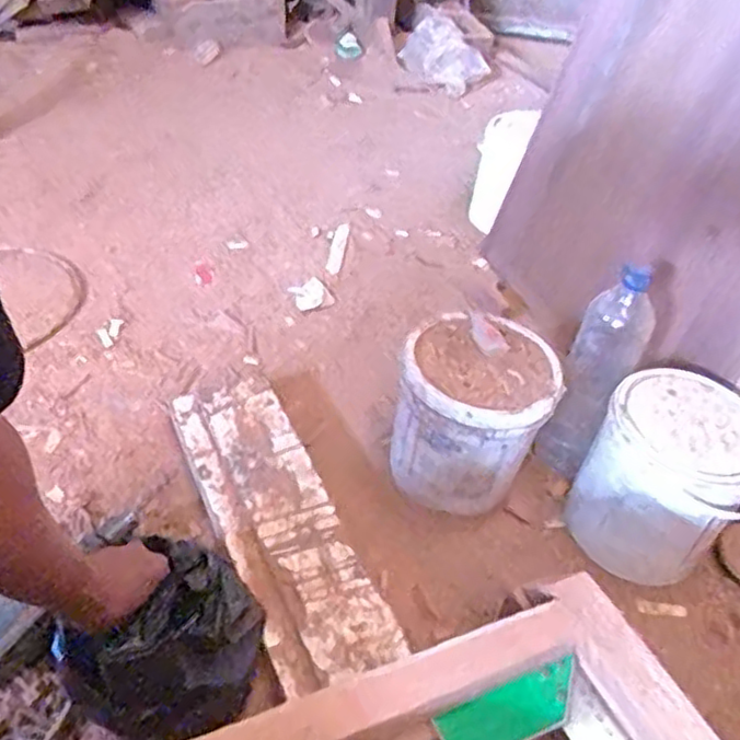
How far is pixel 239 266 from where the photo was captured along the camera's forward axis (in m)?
1.345

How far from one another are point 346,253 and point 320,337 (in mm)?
305

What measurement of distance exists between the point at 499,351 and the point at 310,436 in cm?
29.6

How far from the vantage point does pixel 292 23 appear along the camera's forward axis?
7.784 ft

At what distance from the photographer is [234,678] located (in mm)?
673

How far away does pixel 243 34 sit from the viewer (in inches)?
94.38

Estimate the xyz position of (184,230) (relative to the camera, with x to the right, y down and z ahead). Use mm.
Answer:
(-356, -267, 1420)

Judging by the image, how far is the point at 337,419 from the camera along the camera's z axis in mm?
1071

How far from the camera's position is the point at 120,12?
2.143m

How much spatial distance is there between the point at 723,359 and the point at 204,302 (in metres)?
0.821

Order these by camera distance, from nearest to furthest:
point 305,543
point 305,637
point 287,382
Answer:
1. point 305,637
2. point 305,543
3. point 287,382

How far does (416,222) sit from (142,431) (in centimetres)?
85.7

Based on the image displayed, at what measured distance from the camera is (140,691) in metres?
0.657

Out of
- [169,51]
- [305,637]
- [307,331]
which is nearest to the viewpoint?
[305,637]

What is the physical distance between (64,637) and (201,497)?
0.259 m

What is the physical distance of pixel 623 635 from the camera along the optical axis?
1.754ft

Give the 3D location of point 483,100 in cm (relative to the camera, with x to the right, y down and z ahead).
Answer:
(34.8, -83.0, 228.0)

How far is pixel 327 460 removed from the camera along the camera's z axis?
100.9 cm

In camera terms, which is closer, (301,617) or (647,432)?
(301,617)

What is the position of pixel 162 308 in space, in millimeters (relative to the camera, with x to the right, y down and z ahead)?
(-348, -104, 1242)

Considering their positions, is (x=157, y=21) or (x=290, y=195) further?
(x=157, y=21)

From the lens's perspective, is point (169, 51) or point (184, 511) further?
point (169, 51)

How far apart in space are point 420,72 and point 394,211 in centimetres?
102.1
